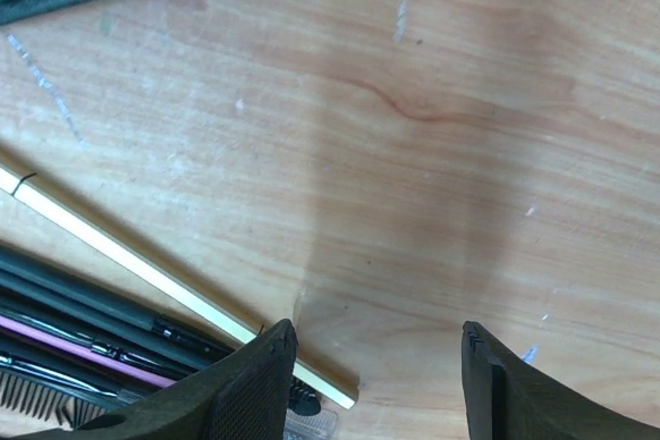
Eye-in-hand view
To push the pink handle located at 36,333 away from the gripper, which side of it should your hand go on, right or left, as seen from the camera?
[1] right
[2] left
[1]
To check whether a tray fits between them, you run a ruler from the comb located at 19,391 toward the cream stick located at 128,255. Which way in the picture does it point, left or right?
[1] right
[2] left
[1]
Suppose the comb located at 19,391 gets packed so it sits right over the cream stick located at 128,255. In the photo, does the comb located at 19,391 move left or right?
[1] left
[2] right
[2]
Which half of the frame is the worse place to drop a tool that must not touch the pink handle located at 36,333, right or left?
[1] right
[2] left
[2]
